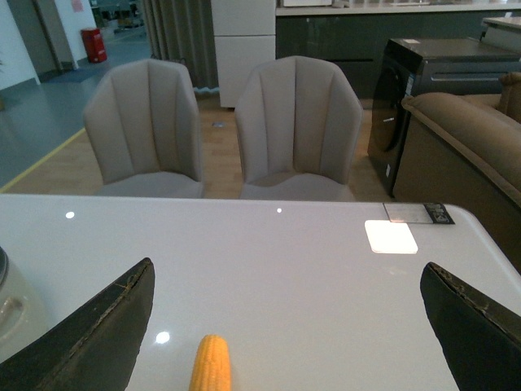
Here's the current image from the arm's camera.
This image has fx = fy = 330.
| fingertip-to-corn lateral offset | 6 cm left |
| TCP to the corn along tool axis | 15 cm |
